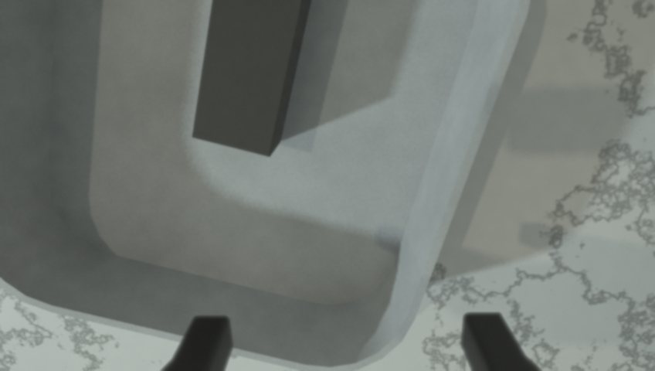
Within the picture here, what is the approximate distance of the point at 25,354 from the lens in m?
0.228

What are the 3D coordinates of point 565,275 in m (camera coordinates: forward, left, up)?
(0.200, -0.112, -0.043)

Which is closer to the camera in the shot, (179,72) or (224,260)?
(179,72)

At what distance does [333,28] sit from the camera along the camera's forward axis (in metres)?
0.168

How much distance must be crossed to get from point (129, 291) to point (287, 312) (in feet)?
0.227

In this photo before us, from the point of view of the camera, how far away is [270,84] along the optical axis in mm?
148

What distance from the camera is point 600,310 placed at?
0.204 metres

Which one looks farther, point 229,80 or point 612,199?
point 612,199

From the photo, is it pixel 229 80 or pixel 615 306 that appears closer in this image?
pixel 229 80

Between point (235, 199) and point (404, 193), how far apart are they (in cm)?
7.6

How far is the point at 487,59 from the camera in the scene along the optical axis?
14.0cm

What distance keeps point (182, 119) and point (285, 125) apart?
4.4 centimetres

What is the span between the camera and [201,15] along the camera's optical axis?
6.62 inches

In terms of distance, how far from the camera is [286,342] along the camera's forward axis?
17.5 cm

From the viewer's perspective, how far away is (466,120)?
0.476 feet

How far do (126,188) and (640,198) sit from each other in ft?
0.756

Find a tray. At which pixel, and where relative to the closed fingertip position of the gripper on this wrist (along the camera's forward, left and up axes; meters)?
(229, 218), offset (0.099, 0.050, 0.018)

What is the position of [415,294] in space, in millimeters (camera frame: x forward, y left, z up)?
(154, -32, -40)

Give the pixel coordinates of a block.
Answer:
[249,72]
